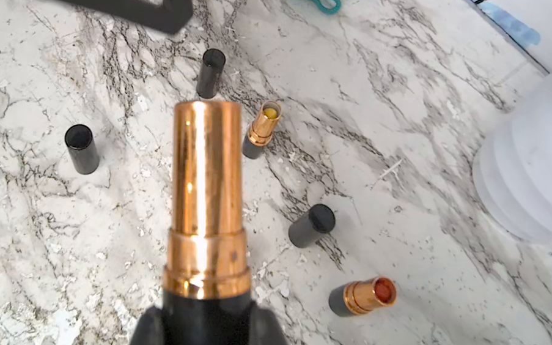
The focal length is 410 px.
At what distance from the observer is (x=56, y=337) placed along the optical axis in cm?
26.9

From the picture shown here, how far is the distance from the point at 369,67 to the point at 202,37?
0.172 metres

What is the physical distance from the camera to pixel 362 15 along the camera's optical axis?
0.456 metres

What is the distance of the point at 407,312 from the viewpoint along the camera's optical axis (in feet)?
1.162

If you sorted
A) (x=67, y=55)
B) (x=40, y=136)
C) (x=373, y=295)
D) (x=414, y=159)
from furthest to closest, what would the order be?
(x=414, y=159), (x=67, y=55), (x=40, y=136), (x=373, y=295)

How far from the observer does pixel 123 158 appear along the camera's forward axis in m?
0.321

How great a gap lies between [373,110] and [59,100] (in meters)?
0.289

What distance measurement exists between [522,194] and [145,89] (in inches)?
12.11

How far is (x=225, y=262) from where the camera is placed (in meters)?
0.086

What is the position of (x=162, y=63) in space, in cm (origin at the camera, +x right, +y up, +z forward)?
(-10.6, 9.5, 36.2)

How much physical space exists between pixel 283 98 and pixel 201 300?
1.038ft

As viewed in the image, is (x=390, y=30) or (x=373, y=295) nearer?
(x=373, y=295)

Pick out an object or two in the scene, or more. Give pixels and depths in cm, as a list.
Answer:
- lipstick [207,196]: 8.4 cm

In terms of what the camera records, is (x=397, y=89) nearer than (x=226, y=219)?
No

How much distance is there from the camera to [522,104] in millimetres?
354

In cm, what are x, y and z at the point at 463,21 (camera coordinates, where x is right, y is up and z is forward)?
(20.7, 16.4, 49.7)

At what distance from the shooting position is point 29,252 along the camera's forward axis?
278 mm

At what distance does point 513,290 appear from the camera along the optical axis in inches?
15.34
